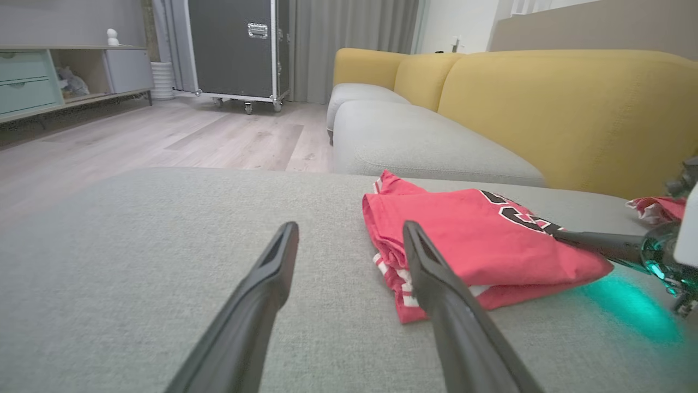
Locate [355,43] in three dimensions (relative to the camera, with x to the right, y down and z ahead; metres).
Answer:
(0.079, -2.007, 3.232)

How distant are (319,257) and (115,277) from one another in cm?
16.5

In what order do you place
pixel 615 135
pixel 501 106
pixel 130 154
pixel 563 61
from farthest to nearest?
1. pixel 130 154
2. pixel 501 106
3. pixel 563 61
4. pixel 615 135

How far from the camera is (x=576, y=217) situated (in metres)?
0.379

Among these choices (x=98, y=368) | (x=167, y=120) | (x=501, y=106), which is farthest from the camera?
(x=167, y=120)

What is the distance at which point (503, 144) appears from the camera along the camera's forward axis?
0.983 metres

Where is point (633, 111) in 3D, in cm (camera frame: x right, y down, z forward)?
(66.4, -22.6, 58.4)

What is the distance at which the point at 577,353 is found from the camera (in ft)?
0.620

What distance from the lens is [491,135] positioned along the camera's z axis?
1.065 metres

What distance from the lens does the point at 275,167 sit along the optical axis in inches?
55.96

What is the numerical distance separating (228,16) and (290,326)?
105.68 inches

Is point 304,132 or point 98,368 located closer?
point 98,368

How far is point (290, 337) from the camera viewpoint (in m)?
0.180

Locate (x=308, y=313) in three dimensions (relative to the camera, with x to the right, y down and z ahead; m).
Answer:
(-0.030, 0.078, 0.198)

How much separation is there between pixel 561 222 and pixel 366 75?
103.32 inches

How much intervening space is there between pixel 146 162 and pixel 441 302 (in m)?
1.633

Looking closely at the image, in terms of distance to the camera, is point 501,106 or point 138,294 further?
point 501,106

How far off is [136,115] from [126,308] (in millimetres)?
2554

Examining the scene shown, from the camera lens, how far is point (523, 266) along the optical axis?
210 mm

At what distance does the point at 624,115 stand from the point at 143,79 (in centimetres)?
308.8

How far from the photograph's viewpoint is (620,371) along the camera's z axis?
0.179 m

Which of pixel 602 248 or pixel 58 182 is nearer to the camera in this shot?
pixel 602 248

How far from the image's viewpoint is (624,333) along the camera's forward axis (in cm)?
20.7
